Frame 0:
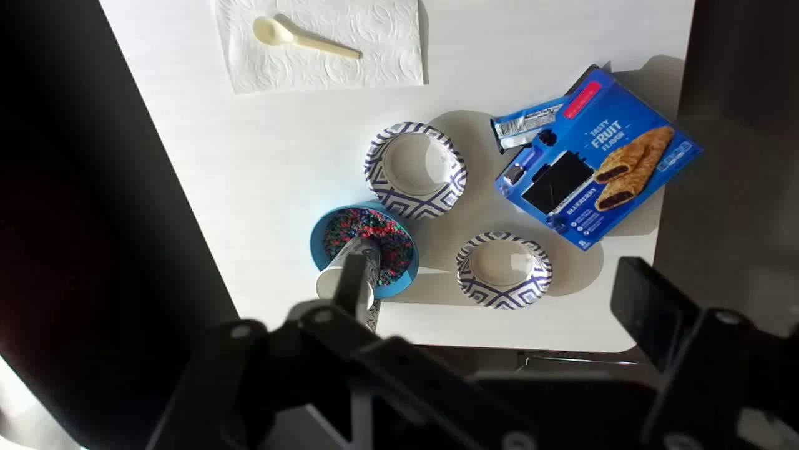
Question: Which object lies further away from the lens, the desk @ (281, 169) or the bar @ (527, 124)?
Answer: the desk

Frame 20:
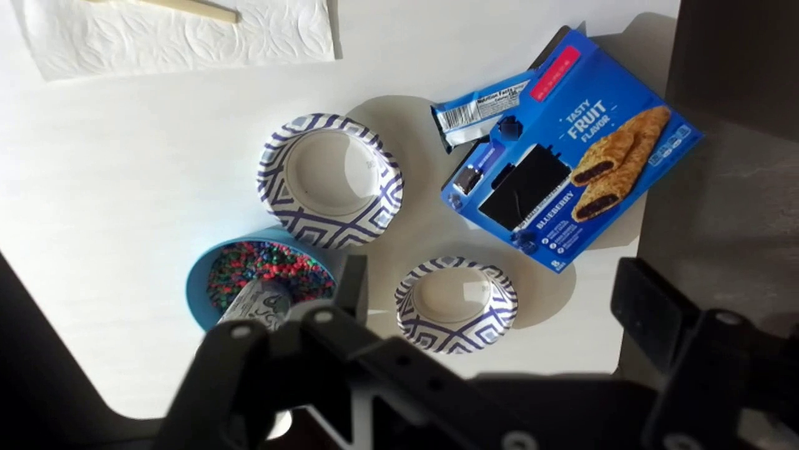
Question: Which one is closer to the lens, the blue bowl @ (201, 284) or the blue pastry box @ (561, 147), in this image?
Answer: the blue pastry box

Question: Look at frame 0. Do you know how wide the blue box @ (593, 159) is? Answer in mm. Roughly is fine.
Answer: 191 millimetres

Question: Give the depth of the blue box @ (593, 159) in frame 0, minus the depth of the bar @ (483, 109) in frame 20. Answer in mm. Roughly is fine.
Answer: 145 millimetres

